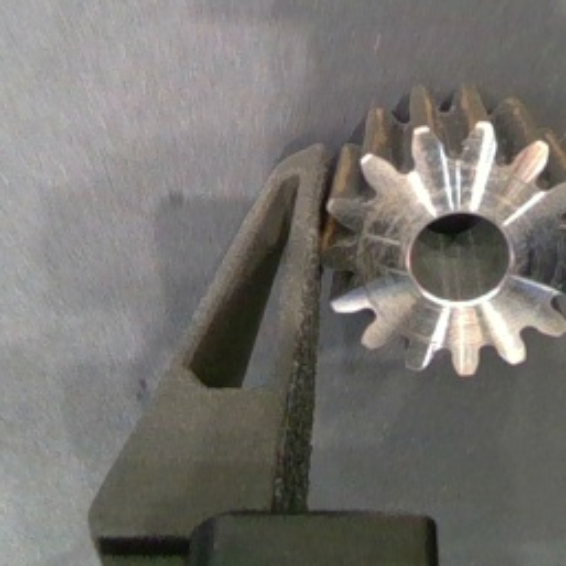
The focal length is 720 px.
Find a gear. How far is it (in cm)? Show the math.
Pixel: (456, 258)
Edge pixels: (435, 354), (465, 140)
Span in the image = sqrt((465 - 435)**2 + (354 - 140)**2) = 216 px
Real span ~ 3.3 cm
Depth = focal length * real span / span in the image = 720 * 3.3 / 216 = 11.0 cm
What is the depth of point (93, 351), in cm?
14.7
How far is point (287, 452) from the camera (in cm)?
7.4
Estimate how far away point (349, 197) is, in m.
0.107
